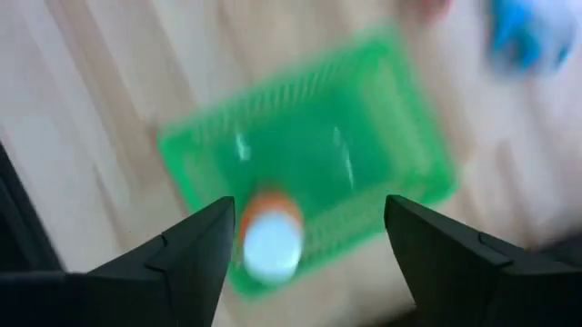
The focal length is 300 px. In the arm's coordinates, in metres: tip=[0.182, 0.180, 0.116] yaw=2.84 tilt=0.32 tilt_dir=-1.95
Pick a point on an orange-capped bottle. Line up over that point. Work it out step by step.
Orange-capped bottle: at (271, 238)
Spot straight below the gripper: (297, 180)
Offset right in the picture ≈ -0.017 m
Offset up in the picture ≈ -0.018 m
Picture right, in the arm's axes = (cos(yaw), sin(yaw)) = (cos(2.84), sin(2.84)) = (-0.955, 0.297)
Picture up, in the arm's axes = (-sin(yaw), cos(yaw)) = (-0.297, -0.955)
Move = offset right × picture right + offset up × picture up = -0.017 × (-0.955, 0.297) + (-0.018) × (-0.297, -0.955) = (0.022, 0.012) m
New position = tip + move = (0.182, 0.180) + (0.022, 0.012) = (0.204, 0.192) m
Distance to move = √(0.022² + 0.012²) = 0.025 m
Lined up already (within 0.02 m)? 0.025 ≥ 0.02, so no
